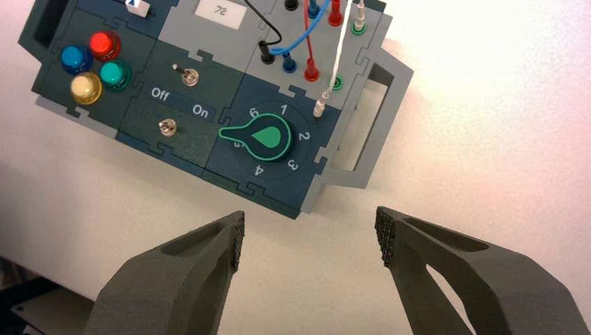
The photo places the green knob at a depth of 26.1 cm.
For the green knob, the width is 3.6 cm.
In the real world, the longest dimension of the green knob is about 6.4 cm.
